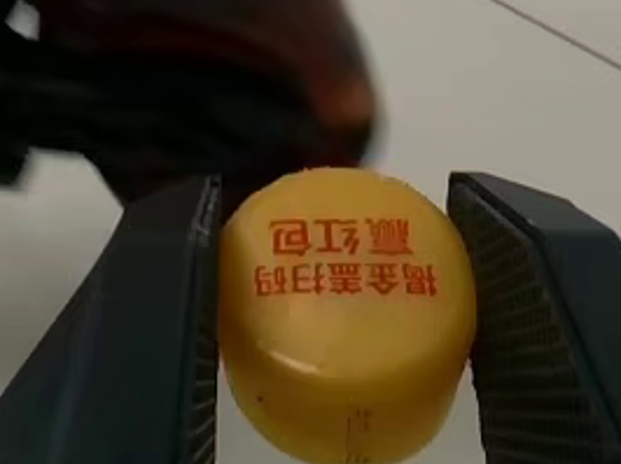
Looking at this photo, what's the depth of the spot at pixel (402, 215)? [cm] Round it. 9 cm
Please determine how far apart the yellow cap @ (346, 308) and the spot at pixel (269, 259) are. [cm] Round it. 1 cm
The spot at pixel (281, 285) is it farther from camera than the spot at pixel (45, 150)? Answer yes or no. No
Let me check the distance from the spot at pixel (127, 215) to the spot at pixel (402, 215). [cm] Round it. 3 cm
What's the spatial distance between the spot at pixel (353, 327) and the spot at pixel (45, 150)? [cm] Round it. 14 cm
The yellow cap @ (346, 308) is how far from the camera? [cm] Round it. 9 cm
